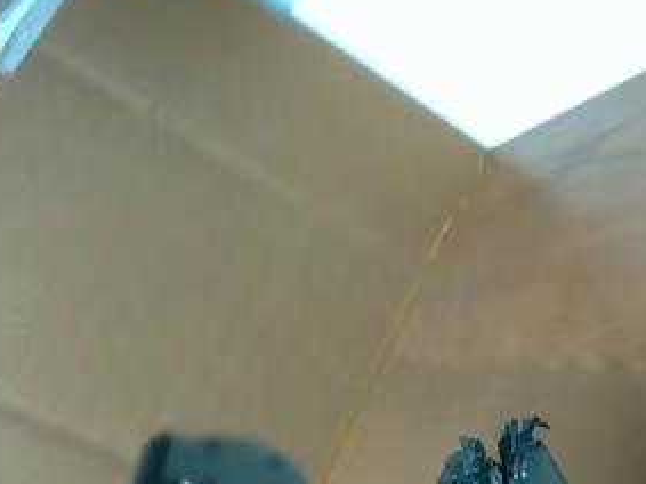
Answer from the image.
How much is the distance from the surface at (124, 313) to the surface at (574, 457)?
60.4 cm
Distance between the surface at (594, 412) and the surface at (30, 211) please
69.6 cm
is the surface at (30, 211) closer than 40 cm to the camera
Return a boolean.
False
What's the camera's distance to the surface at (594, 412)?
51.7 cm
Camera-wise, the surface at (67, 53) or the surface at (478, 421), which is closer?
The surface at (478, 421)
